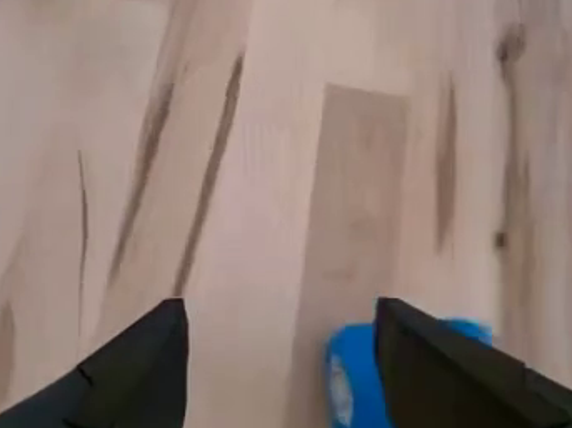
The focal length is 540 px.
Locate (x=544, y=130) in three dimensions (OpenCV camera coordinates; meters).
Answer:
(0.136, -0.044, 0.301)

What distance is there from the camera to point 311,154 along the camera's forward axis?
0.280m

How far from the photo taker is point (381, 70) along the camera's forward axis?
299mm

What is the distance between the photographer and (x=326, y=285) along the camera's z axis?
0.261 metres

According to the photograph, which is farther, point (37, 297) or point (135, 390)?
point (37, 297)

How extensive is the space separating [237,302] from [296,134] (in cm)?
9.2

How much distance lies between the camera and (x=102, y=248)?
252 millimetres

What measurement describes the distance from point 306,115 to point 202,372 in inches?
5.49

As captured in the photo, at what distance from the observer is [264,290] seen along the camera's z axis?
0.257 m

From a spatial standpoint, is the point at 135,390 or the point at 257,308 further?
the point at 257,308

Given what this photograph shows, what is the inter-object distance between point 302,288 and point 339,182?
0.058 meters

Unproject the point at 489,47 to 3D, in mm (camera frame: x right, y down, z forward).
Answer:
(111, -92, 312)

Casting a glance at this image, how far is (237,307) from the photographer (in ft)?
0.829

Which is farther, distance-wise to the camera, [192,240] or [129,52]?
[129,52]

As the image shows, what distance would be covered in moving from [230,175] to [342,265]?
0.071 meters

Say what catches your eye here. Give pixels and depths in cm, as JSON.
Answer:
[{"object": "roll", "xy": [354, 407], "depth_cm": 20.2}]

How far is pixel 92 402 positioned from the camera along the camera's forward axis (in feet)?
0.200

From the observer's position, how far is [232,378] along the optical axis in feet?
0.798
